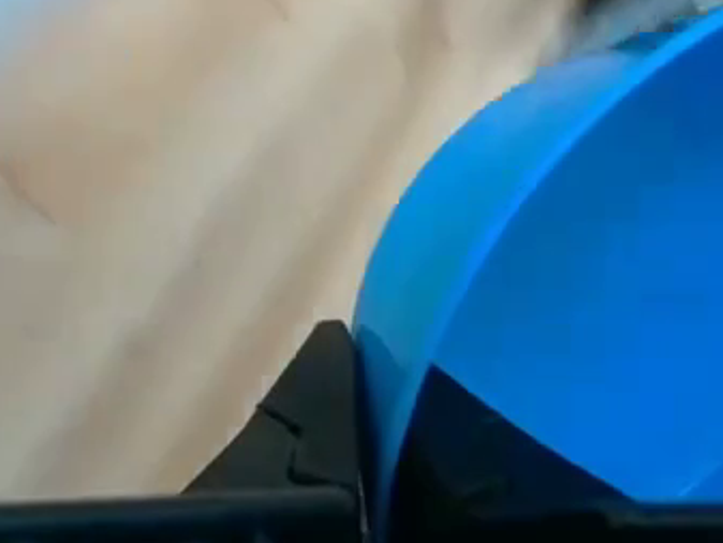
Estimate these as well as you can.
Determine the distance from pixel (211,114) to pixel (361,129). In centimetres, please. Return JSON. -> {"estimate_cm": 9.4}
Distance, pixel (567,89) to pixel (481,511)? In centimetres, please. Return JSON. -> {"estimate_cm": 5.4}
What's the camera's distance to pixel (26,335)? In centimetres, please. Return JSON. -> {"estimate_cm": 24.3}
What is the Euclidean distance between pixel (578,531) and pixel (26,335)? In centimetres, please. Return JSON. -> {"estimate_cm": 24.0}
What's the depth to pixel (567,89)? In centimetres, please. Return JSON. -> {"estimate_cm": 8.9}
